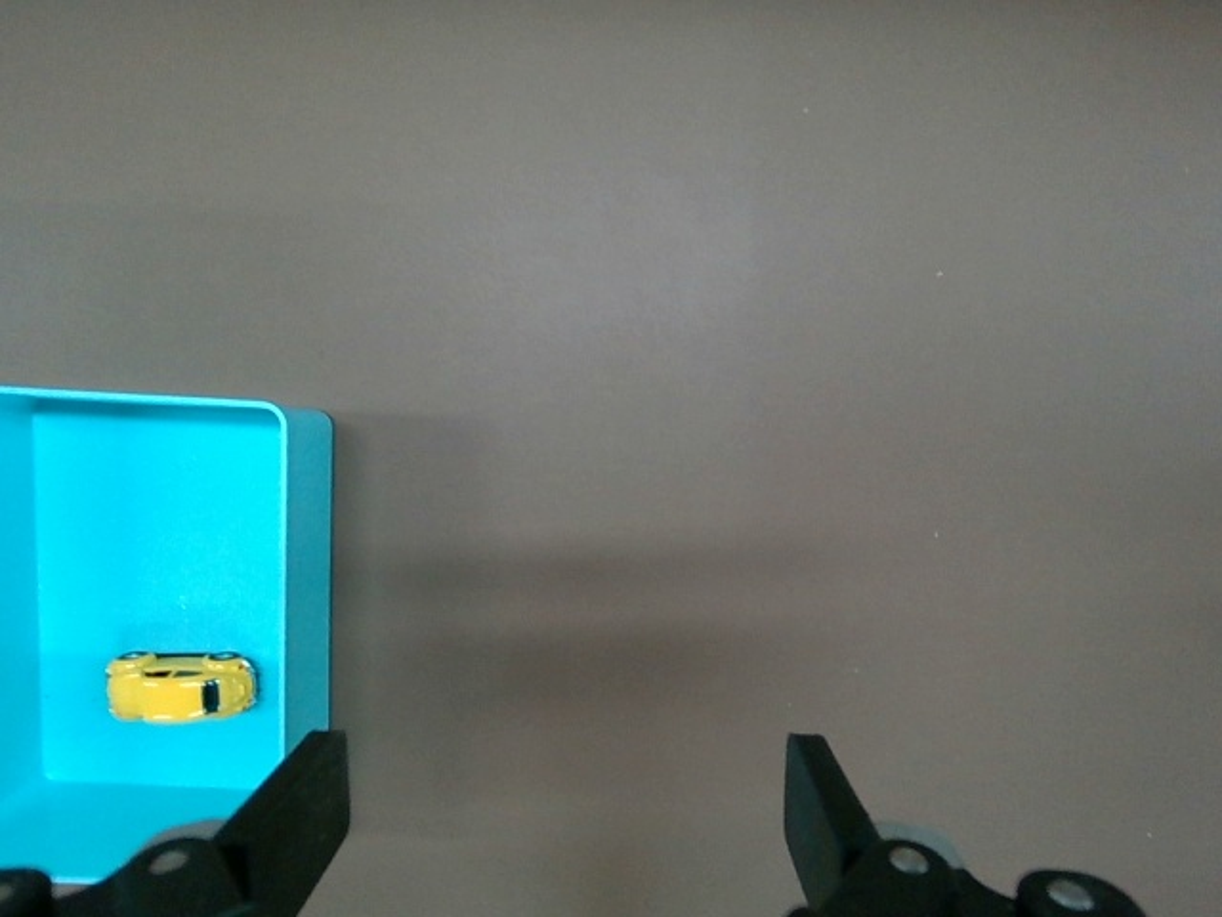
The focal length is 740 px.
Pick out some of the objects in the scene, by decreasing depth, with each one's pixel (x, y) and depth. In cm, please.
1. blue plastic bin: [155, 522]; 55.7 cm
2. yellow toy car: [151, 686]; 52.2 cm

